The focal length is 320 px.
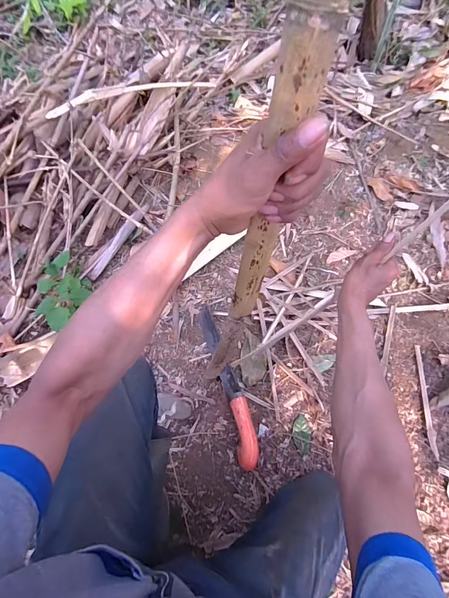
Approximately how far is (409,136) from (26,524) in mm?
1319

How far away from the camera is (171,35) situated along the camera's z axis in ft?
4.308

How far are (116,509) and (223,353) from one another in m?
0.281

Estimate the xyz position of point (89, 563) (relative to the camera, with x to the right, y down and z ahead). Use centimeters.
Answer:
(-10.2, 20.0, 24.1)

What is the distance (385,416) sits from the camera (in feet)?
1.182

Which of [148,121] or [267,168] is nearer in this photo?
[267,168]

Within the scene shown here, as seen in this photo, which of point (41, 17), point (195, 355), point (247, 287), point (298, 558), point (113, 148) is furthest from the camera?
point (41, 17)

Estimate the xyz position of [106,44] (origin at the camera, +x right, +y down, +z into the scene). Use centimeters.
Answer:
(-45.1, -97.2, 121.6)

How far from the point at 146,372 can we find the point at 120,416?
8.3 centimetres

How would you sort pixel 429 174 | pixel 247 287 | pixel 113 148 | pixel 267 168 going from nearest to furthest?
pixel 267 168, pixel 247 287, pixel 113 148, pixel 429 174

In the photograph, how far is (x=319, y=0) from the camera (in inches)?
5.87

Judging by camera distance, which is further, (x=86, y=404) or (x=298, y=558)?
(x=298, y=558)

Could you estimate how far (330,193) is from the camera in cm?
96.9

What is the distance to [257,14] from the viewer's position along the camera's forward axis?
1.334 metres

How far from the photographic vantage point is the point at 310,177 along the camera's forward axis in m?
0.227

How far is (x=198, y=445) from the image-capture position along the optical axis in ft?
2.450

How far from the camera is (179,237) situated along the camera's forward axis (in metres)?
0.263

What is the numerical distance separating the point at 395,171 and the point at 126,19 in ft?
4.220

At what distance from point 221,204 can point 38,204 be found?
2.967 feet

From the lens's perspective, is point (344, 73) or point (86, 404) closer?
point (86, 404)

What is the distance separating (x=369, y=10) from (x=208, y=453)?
149.4cm

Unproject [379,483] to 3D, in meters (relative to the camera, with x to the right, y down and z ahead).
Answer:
(0.152, 0.181, 0.312)

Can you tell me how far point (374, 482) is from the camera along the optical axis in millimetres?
314
